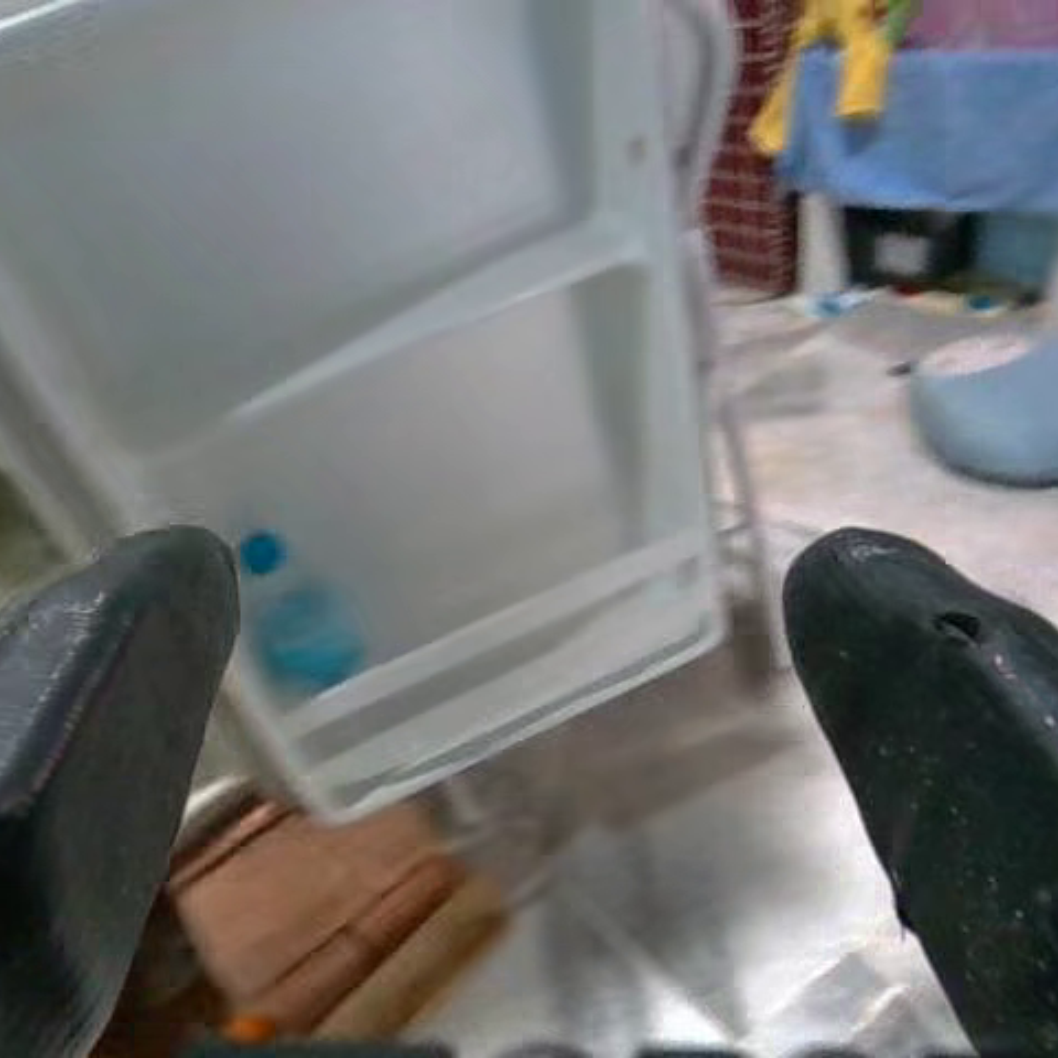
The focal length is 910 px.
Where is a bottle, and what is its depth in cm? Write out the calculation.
Position in the image: (303, 618)
Edge pixels: (252, 629), (333, 589)
Apparent size = sqrt((333 - 252)**2 + (629 - 589)**2) = 90 px
Real size ~ 6.3 cm
Distance = focal length * real size / apparent size = 910 * 6.3 / 90 = 63.7 cm
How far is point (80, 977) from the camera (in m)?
0.067
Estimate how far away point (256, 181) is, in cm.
51.1
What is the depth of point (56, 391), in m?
0.487
